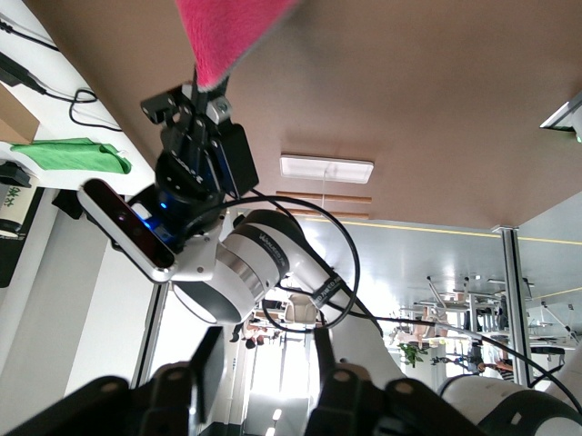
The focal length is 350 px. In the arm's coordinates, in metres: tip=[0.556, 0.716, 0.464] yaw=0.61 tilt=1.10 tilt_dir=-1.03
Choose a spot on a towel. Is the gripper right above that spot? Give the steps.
Towel: pixel (227, 32)
Spot straight below the gripper: above the image
Gap right in the image ≈ -0.078 m
Gap up in the image ≈ -0.065 m
Image right, in the arm's axes = (cos(yaw), sin(yaw)) = (cos(0.61), sin(0.61)) = (0.820, 0.573)
Image up, in the arm's axes = (-sin(yaw), cos(yaw)) = (-0.573, 0.820)
Move = gap right × image right + gap up × image up = -0.078 × (0.820, 0.573) + (-0.065) × (-0.573, 0.820) = (-0.027, -0.098) m
Target = tip + move = (0.556, 0.716) + (-0.027, -0.098) = (0.529, 0.618) m
Length of the move = √((-0.027)² + (-0.098)²) = 0.102 m
Lined up (within 0.02 m)? 0.102 ≥ 0.02, so no
